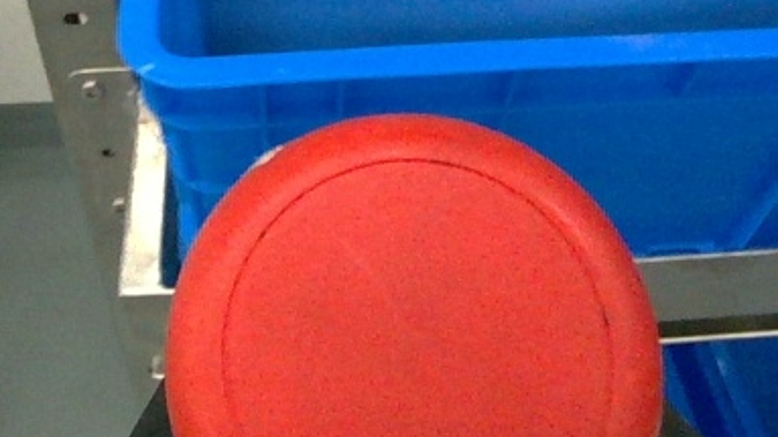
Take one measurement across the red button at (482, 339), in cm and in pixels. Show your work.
Actual size ≈ 3.8 cm
Edges: (167, 339), (659, 339)
Size in pixels = 659 − 167 = 492 px
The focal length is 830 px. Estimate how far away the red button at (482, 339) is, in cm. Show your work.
Depth = focal length × actual size ÷ size in pixels = 830 × 3.8 ÷ 492 = 6.4 cm
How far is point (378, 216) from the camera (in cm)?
6.6
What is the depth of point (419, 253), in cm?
6.5
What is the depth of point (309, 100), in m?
0.29
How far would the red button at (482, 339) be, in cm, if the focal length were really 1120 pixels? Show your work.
Depth = focal length × actual size ÷ size in pixels = 1120 × 3.8 ÷ 492 = 8.7 cm
